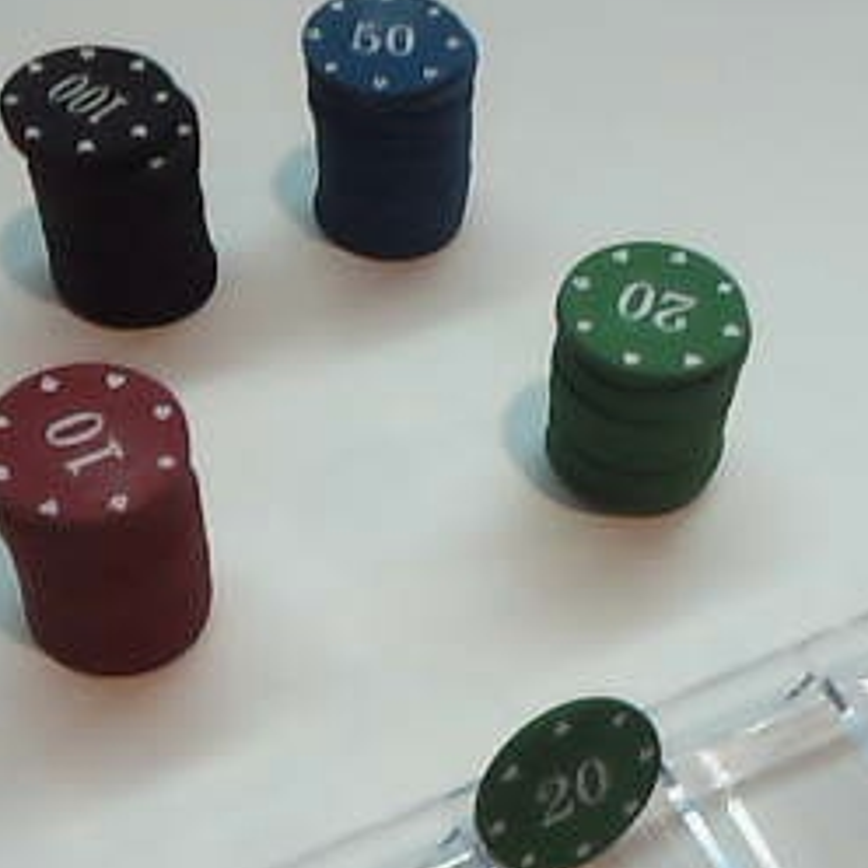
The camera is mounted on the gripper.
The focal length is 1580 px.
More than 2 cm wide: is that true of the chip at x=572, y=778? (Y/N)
Y
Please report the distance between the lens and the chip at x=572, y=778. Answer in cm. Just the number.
28.7
